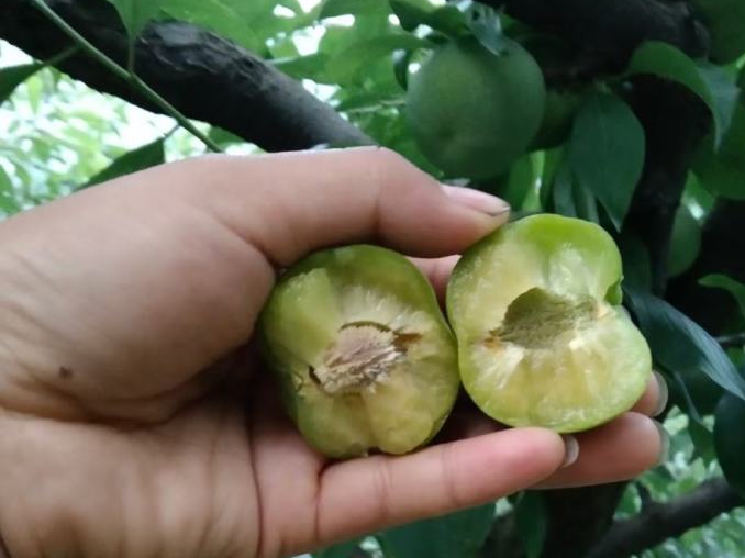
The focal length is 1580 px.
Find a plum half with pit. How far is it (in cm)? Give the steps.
Pixel: (546, 325)
Opposite edges: (506, 225), (586, 428)
Span in pixels = √((586 − 506)² + (428 − 225)²) = 218 px
Real span ≈ 4.4 cm
Distance = focal length × real span / span in pixels = 1580 × 4.4 / 218 = 31.9 cm
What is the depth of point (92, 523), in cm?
32.3
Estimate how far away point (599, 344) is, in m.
0.32
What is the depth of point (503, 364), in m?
0.32
